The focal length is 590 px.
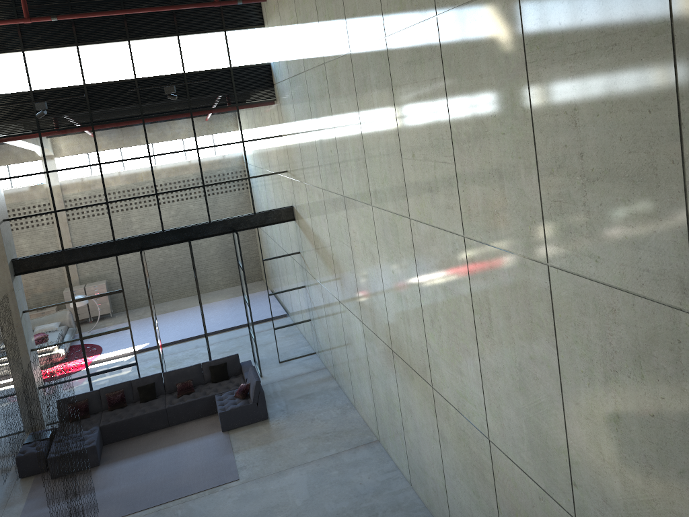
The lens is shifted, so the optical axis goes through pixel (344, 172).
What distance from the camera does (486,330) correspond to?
239 inches

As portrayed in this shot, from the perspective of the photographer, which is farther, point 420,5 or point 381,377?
point 381,377

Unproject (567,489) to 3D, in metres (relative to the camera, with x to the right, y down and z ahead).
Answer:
(1.94, 2.76, 5.15)

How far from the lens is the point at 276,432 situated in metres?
11.6

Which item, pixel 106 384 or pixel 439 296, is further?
pixel 106 384

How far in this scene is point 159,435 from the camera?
39.6 ft

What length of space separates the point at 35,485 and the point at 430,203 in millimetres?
9545

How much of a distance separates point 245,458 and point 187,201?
19.0 feet

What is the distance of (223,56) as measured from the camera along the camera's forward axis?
1392cm

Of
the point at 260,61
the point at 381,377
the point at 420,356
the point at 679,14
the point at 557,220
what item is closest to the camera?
the point at 679,14

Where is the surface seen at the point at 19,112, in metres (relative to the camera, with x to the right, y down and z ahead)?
(-6.99, -1.28, 12.71)

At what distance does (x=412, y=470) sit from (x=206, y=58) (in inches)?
379

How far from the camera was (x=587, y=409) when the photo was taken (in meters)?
4.69

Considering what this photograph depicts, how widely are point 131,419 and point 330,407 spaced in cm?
408

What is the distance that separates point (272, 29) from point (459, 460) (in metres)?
9.65

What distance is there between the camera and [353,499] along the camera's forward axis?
9.26 metres

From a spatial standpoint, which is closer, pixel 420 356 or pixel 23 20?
pixel 420 356

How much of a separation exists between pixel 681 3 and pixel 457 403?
17.5 ft

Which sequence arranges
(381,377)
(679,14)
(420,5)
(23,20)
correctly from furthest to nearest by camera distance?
1. (23,20)
2. (381,377)
3. (420,5)
4. (679,14)

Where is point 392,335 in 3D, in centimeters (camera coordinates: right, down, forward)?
(73, 248, 898)

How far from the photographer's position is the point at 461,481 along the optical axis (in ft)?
24.2

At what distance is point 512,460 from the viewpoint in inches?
238

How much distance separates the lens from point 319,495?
9.49 metres
